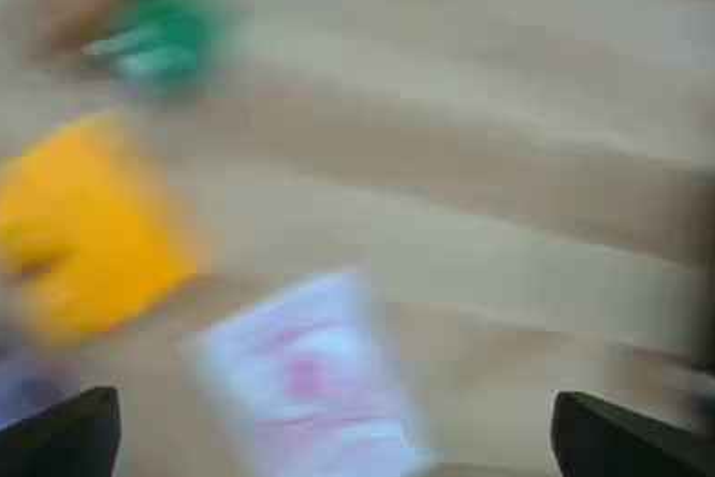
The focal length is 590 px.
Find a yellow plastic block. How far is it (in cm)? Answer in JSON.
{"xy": [71, 224], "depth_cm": 19.4}
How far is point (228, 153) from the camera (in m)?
0.232
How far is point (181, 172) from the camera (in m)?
0.229
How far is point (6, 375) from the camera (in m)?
0.184
